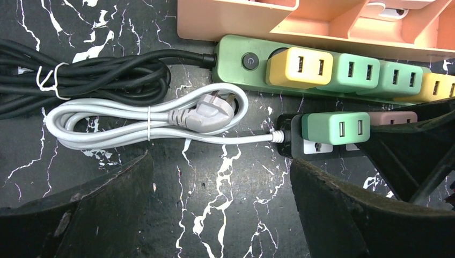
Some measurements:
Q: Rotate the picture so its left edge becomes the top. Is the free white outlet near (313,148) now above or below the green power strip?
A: below
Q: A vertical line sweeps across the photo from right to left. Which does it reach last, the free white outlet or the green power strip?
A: the green power strip
